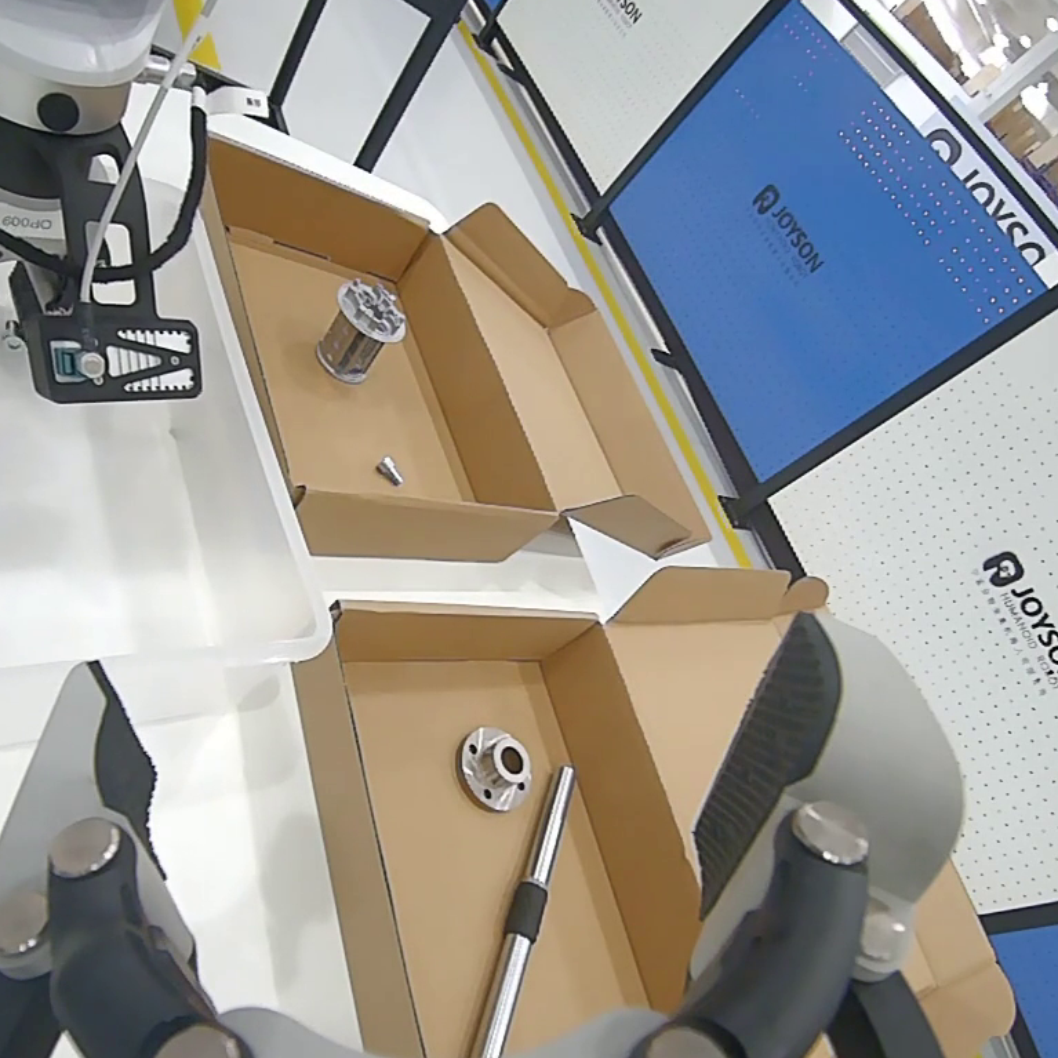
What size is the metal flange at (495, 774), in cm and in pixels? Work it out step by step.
Real size ≈ 5.0 cm
Edge pixels: (495, 729), (495, 811)
Size in pixels = 811 - 729 = 82 px
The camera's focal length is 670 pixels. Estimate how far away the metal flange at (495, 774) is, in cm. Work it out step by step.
Distance = focal length × real size / size in pixels = 670 × 5.0 / 82 = 40.9 cm
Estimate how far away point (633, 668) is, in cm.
44.5
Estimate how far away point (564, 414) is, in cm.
68.2
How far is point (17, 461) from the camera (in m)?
0.354
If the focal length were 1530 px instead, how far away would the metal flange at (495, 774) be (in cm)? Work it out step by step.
Distance = focal length × real size / size in pixels = 1530 × 5.0 / 82 = 93.3 cm
